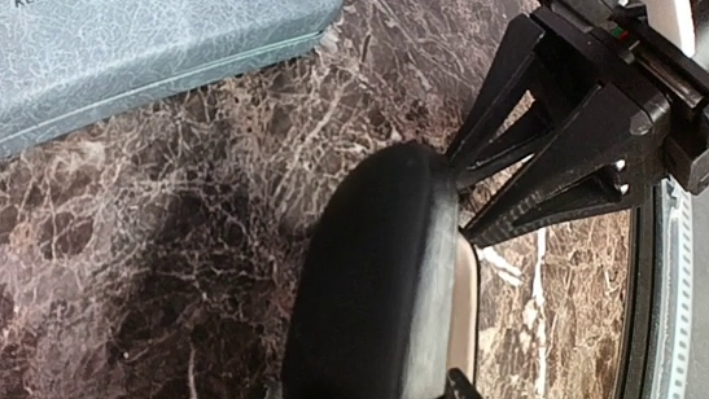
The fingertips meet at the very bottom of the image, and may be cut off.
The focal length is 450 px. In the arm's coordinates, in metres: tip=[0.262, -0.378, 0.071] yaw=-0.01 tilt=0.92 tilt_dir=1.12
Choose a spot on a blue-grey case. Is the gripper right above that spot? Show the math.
Blue-grey case: pixel (87, 17)
Spot straight below the gripper: (362, 389)
Offset right in the picture ≈ -0.078 m
Offset up in the picture ≈ 0.093 m
Picture right, in the arm's axes = (cos(yaw), sin(yaw)) = (cos(-0.01), sin(-0.01)) = (1.000, -0.010)
Picture up, in the arm's axes = (-sin(yaw), cos(yaw)) = (0.010, 1.000)
Move = offset right × picture right + offset up × picture up = -0.078 × (1.000, -0.010) + 0.093 × (0.010, 1.000) = (-0.077, 0.094) m
Goal = tip + move = (0.262, -0.378) + (-0.077, 0.094) = (0.185, -0.284) m
Distance to move = √((-0.077)² + 0.094²) = 0.122 m
Lined up (within 0.02 m)? 0.122 ≥ 0.02, so no
